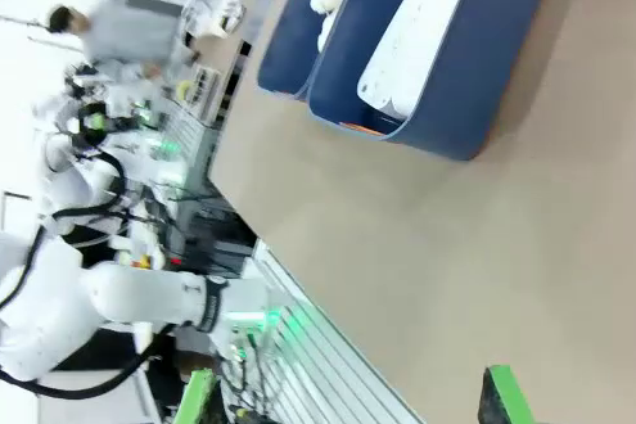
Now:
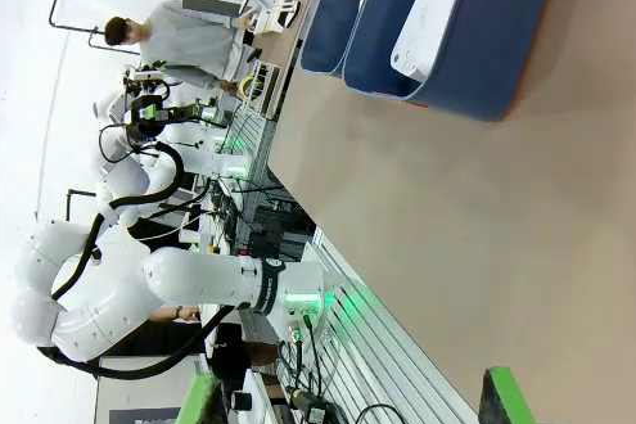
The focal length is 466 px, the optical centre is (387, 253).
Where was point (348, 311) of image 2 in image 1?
[294, 330]
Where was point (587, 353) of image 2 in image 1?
[560, 394]
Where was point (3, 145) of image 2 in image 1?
out of view
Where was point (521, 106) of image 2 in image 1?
[492, 147]
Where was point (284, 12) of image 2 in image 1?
[226, 16]
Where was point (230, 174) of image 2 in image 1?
[166, 181]
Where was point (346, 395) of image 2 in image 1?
[293, 415]
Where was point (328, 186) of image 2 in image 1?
[278, 208]
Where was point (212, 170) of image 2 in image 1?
[148, 177]
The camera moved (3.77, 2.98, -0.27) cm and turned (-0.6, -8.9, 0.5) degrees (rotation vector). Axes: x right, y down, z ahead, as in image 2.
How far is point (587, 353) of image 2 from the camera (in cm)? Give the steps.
Same point in image 1: (560, 394)
Lens distortion: too large to triangulate
Estimated depth ≈ 30.0 cm
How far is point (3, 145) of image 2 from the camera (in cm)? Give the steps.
Same point in image 1: out of view, so can't triangulate
Estimated depth ≈ 272.2 cm
